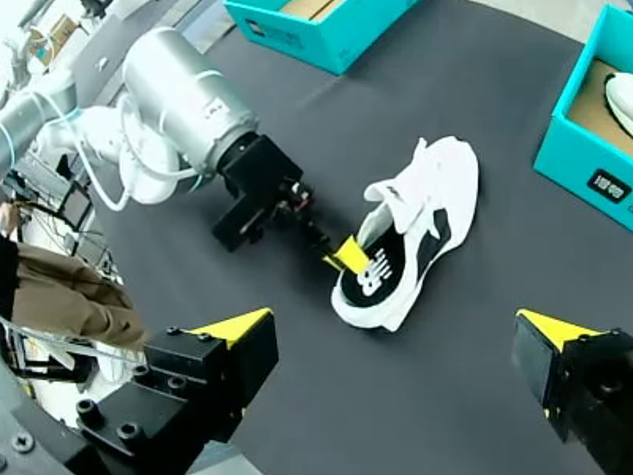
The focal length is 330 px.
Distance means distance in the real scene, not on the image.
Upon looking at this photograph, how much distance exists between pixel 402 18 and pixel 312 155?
1.206ft

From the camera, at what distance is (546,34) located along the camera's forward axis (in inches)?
17.25

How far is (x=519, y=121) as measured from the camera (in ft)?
1.410

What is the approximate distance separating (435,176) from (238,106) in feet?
0.861

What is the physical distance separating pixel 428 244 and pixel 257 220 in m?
0.203

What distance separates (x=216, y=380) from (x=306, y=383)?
0.431 meters

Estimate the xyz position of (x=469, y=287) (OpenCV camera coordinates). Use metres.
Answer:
(0.201, 0.072, 0.411)

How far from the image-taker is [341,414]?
44.1 centimetres

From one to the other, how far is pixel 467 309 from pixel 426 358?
0.087 metres

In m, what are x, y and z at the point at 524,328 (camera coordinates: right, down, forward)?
(0.070, 0.035, 0.098)

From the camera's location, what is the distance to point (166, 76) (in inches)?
12.64

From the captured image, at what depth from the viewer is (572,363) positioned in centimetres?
6.1

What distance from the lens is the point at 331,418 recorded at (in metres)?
0.444

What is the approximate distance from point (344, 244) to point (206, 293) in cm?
34.6

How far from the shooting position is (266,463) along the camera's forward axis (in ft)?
1.528

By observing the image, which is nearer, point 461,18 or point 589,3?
point 461,18

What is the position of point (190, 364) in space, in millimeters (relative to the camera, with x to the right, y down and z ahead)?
(-34, 33, 78)

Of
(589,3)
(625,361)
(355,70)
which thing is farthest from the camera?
(589,3)

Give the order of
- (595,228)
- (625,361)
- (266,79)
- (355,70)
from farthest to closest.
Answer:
(266,79) → (355,70) → (595,228) → (625,361)

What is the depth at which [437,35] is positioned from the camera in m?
0.533

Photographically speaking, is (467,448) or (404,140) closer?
(467,448)

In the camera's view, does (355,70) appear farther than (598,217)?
Yes

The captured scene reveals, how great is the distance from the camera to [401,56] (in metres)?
0.551
